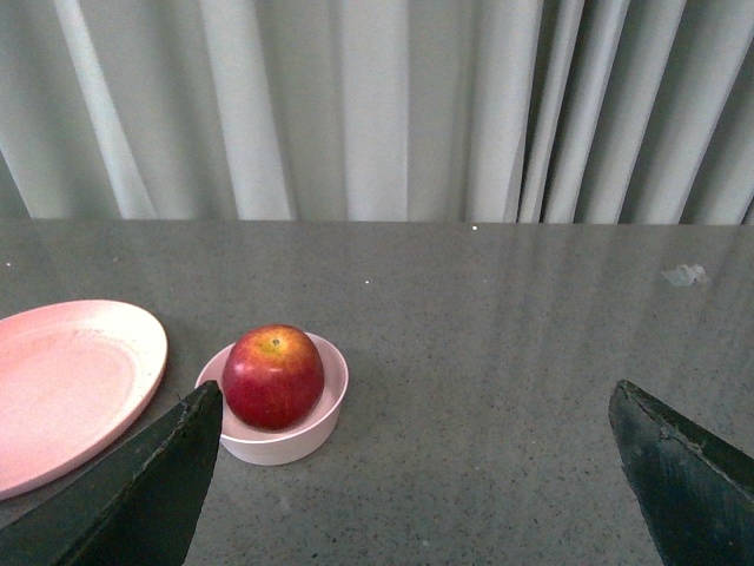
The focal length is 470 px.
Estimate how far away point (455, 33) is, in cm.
57.6
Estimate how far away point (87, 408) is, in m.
0.405
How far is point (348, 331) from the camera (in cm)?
49.8
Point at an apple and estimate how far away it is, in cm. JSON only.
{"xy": [273, 372], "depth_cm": 34.0}
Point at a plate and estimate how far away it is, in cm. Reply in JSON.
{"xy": [83, 362], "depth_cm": 45.5}
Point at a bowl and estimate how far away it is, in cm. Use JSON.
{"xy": [257, 447], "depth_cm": 34.1}
